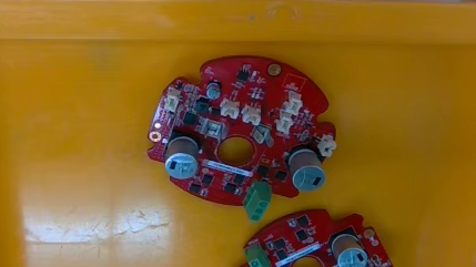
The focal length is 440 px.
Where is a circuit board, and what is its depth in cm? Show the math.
Location: (275, 110)
Edges: (150, 130), (334, 130)
Size in pixels = 334 - 150 = 184 px
Physical size ≈ 9.4 cm
Distance = focal length * physical size / size in pixels = 440 * 9.4 / 184 = 22.5 cm
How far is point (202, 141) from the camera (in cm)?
22.4
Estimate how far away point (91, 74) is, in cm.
21.7
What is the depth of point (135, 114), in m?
0.226
